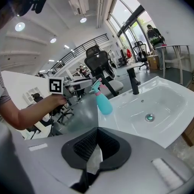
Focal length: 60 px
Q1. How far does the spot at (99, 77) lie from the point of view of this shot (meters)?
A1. 0.967 m

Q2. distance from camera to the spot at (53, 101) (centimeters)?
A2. 21.5 cm

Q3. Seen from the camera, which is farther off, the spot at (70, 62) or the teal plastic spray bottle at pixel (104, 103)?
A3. The spot at (70, 62)

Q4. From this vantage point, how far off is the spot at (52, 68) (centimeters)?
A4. 523.6 cm

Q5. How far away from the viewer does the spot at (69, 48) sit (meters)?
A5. 5.268 m

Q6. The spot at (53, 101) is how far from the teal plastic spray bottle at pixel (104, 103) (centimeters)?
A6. 25.3 cm

